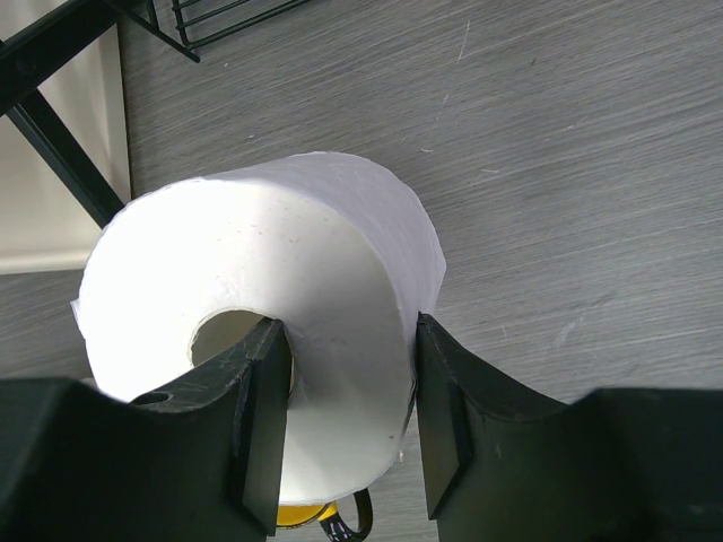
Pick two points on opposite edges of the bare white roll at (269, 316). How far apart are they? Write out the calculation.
True span ~ 9.9 cm
Opposite edges: (84, 271), (411, 352)
Span in the image = sqrt((411 - 84)**2 + (352 - 271)**2) = 337 px
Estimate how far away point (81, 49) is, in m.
0.309
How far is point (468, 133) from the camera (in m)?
0.317
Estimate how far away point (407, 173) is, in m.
0.329
